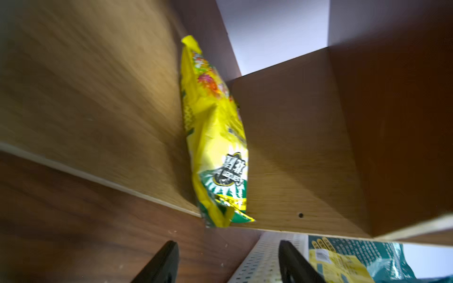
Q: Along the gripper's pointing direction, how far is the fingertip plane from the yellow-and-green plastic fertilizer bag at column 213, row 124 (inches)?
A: 2.4in
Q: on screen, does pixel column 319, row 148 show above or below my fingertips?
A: above
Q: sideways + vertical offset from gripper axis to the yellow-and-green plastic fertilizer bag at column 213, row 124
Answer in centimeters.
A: 1.1cm left, 4.8cm up
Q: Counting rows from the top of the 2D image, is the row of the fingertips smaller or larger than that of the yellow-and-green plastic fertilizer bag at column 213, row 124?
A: larger
